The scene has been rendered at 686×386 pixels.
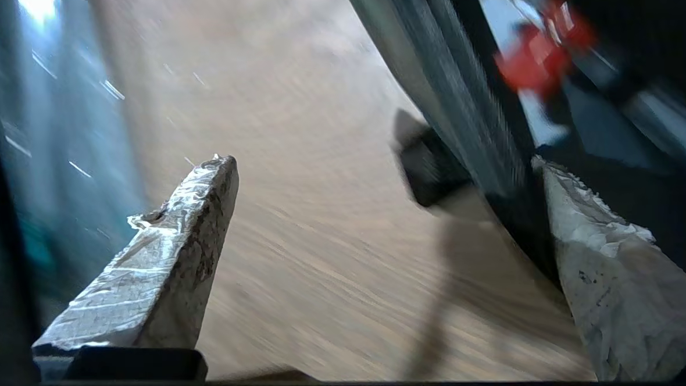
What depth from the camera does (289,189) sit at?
33.7cm

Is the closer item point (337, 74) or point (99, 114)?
point (337, 74)

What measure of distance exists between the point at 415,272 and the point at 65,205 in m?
0.381

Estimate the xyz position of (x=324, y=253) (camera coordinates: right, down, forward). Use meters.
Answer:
(-0.017, 0.055, 0.343)

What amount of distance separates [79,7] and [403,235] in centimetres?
37.6

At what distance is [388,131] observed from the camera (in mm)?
272

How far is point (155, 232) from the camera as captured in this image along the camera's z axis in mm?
87

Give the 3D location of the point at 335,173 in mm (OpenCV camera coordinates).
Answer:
(-6, -16, 307)

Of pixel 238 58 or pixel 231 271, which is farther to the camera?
pixel 231 271

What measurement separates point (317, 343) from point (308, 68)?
0.269m

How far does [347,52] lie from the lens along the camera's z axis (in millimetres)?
268

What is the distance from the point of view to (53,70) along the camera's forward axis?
15.24 inches

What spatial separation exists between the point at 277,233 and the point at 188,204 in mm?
270

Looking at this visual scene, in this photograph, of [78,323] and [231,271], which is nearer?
[78,323]

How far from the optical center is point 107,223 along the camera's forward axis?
422 millimetres

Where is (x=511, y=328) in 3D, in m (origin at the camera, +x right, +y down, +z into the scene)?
(0.126, 0.101, 0.276)

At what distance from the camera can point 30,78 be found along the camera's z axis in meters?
0.384

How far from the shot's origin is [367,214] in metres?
0.306

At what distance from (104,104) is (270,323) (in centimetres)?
28.6

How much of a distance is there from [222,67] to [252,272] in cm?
20.6

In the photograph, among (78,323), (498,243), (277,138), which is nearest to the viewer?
(78,323)

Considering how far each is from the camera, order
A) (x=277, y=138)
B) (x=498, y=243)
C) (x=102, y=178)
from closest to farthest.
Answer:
(x=498, y=243) → (x=277, y=138) → (x=102, y=178)

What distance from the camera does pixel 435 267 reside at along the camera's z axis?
0.953 ft
